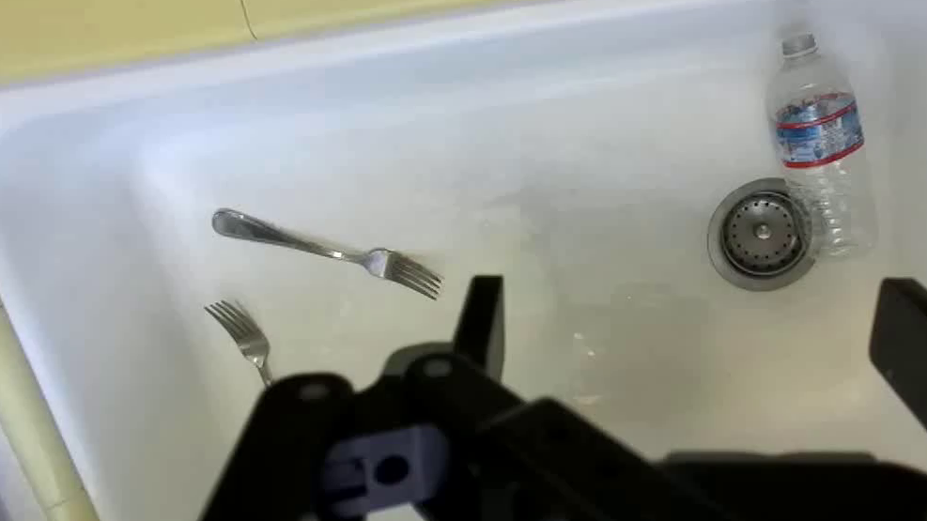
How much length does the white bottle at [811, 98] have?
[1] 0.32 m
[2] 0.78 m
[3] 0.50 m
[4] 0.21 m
4

